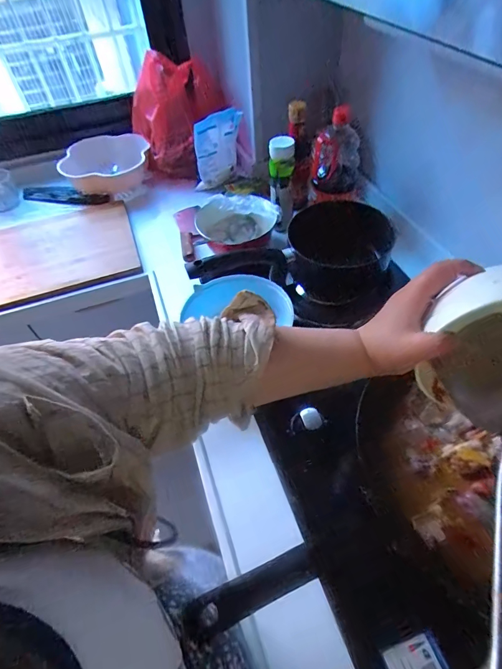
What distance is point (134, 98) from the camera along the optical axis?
1093 mm

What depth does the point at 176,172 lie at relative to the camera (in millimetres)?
1146

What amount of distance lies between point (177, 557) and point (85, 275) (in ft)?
2.103

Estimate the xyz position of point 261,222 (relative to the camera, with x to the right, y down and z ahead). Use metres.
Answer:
(0.023, -0.256, 0.853)

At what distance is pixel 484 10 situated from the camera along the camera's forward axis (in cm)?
79.6

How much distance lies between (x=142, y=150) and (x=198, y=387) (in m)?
0.994

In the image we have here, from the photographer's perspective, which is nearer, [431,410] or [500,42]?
[431,410]

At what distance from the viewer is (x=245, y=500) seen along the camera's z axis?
556 mm

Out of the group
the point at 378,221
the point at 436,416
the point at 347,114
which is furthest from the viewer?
the point at 347,114

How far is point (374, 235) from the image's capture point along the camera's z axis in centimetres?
69.0

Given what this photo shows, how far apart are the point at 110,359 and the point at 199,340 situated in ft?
0.270

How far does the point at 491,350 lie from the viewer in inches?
12.54

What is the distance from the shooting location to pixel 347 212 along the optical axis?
0.696m

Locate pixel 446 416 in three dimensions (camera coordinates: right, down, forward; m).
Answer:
(0.242, 0.102, 0.464)

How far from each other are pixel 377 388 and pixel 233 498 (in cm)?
26.7

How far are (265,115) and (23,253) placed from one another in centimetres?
72.2

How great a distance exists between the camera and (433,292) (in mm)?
333

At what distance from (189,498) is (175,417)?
244 mm

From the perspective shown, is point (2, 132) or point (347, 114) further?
point (2, 132)

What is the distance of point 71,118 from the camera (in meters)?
0.974

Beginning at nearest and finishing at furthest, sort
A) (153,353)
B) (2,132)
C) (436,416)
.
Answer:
(153,353), (436,416), (2,132)

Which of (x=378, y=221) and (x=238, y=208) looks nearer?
(x=378, y=221)

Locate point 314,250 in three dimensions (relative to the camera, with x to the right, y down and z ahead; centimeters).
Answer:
(12.6, -16.5, 73.7)
